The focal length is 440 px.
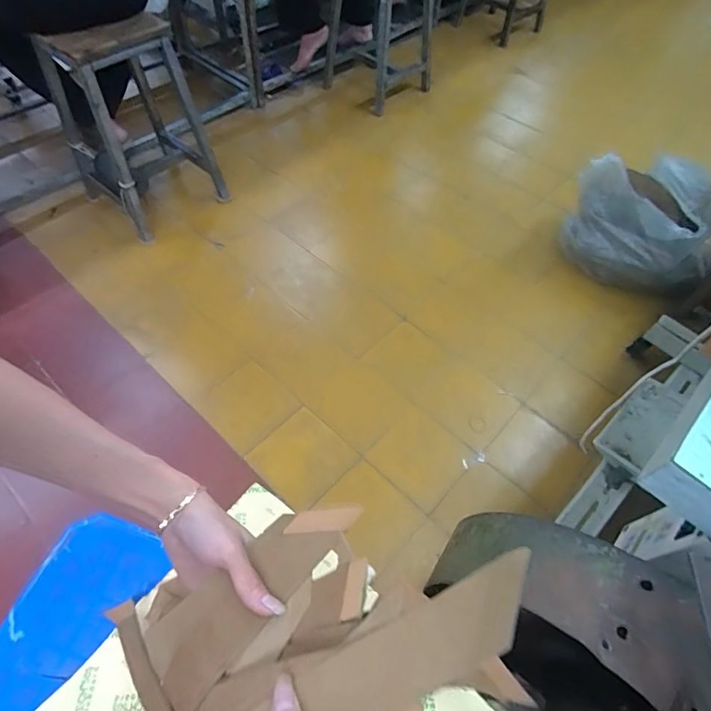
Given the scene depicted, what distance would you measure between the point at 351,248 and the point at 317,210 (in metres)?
0.210

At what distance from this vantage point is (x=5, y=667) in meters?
0.420

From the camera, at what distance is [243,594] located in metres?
0.324

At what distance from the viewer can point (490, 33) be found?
205.5 centimetres

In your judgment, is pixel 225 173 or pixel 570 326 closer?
pixel 570 326

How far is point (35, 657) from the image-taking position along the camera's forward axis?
1.410ft

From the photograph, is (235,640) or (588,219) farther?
(588,219)

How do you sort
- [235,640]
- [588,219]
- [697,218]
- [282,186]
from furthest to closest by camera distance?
[282,186], [588,219], [697,218], [235,640]

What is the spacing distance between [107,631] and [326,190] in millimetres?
1444

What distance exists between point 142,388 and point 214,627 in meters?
0.909

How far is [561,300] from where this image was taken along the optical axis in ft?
4.245

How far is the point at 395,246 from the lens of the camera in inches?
56.75

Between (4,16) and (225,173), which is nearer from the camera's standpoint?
(4,16)

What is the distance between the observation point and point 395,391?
3.728ft

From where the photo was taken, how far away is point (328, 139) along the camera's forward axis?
1.739 meters

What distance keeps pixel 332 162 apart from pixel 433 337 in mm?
882

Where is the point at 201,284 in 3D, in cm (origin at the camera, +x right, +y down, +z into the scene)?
(-46.3, -21.2, 133.4)

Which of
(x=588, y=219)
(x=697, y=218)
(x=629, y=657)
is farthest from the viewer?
(x=588, y=219)

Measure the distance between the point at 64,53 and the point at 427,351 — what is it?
3.619 feet

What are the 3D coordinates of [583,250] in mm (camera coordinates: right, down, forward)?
(651, -300, 1288)

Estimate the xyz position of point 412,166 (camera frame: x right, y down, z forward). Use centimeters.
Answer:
(20.8, -69.6, 166.3)

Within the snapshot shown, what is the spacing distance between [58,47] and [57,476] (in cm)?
113.7

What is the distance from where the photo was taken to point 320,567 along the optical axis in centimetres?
34.3
